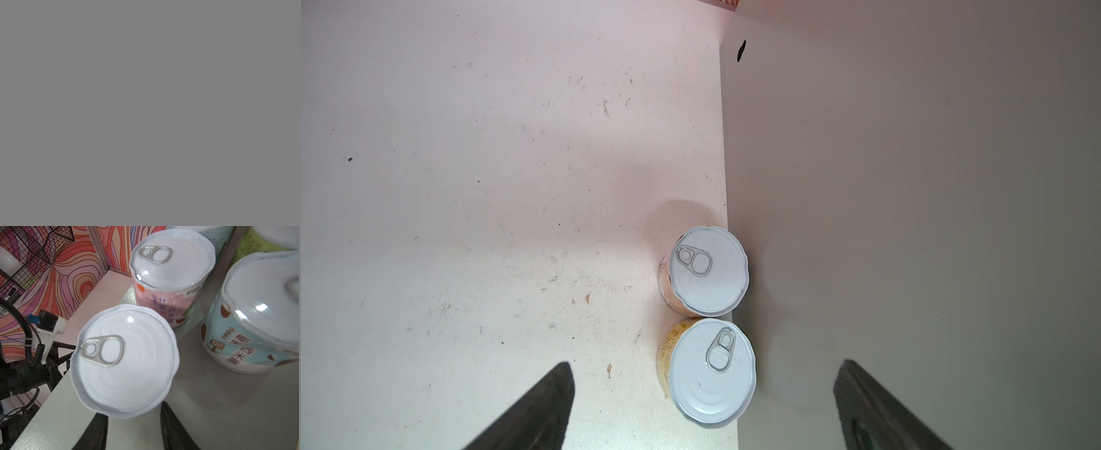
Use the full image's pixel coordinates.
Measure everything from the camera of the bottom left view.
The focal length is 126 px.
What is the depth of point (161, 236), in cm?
12.7
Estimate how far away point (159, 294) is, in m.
0.107
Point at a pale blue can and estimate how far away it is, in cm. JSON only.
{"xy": [262, 319], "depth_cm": 7.9}
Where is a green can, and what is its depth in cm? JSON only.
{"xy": [251, 247], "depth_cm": 11.9}
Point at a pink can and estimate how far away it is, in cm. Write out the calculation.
Location: (169, 270)
Endpoints: (130, 255), (201, 287)
Size in the image = sqrt((201 - 130)^2 + (287 - 255)^2) = 78 px
Physical size: about 7.3 cm
Depth = focal length * physical size / size in the image = 126 * 7.3 / 78 = 11.8 cm
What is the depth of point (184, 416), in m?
0.116
